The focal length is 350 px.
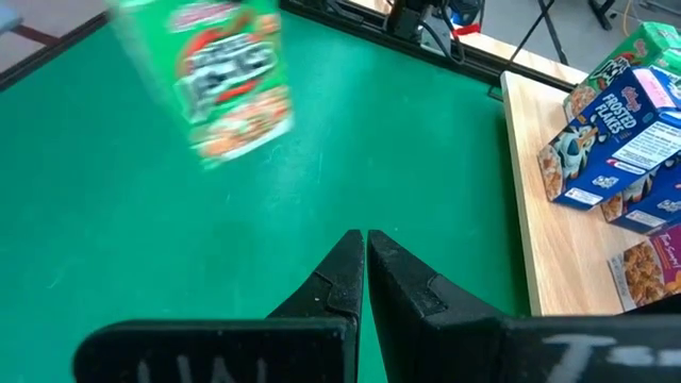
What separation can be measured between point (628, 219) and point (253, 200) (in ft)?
1.22

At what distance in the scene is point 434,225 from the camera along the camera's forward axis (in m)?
0.36

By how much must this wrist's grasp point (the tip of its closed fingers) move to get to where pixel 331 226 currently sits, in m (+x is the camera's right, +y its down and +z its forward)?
(-0.016, 0.015, 0.217)

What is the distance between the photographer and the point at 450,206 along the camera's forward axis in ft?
1.23

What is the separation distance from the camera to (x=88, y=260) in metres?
0.26

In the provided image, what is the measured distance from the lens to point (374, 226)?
1.109ft

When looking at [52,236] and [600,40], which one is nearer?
[52,236]

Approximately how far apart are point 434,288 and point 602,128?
33.9cm

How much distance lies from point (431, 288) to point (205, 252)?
25.1cm

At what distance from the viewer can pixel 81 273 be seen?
0.25 metres

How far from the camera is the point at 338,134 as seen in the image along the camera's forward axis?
40.5 cm

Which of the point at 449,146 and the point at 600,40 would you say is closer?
the point at 449,146

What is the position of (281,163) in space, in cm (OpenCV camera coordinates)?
(-5.8, -2.8, 35.9)

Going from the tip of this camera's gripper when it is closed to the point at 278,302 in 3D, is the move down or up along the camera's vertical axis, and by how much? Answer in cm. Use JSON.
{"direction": "down", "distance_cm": 7.0}

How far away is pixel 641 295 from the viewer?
0.926 ft

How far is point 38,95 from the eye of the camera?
13.36 inches

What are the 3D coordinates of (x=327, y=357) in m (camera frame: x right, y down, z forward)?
(-0.001, 0.017, 0.034)

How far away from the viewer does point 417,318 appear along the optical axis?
5.9cm

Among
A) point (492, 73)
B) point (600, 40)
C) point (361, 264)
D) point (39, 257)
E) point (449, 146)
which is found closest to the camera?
point (361, 264)

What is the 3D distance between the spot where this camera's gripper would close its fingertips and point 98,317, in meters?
0.23

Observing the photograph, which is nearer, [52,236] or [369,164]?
[52,236]

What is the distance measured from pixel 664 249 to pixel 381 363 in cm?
24.4

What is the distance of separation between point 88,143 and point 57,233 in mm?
96

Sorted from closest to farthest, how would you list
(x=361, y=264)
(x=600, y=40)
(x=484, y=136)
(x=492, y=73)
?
(x=361, y=264) → (x=484, y=136) → (x=492, y=73) → (x=600, y=40)

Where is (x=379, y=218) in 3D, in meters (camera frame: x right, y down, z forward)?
(0.041, 0.028, 0.345)

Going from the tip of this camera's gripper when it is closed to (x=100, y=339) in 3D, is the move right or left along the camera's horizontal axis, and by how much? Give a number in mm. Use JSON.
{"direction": "left", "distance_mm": 34}

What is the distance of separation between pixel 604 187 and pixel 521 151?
0.09m
